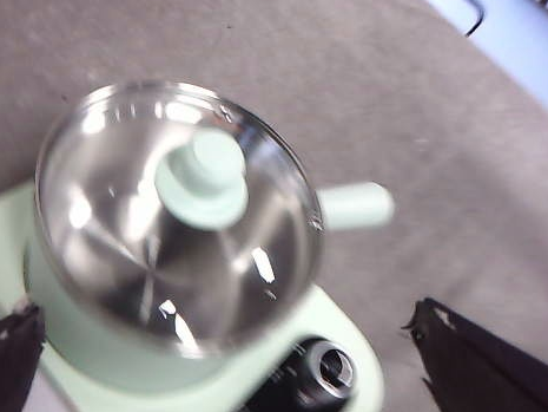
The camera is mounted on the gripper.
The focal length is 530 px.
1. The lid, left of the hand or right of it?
Going by the photo, left.
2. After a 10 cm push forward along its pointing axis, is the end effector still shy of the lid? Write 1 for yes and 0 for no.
1
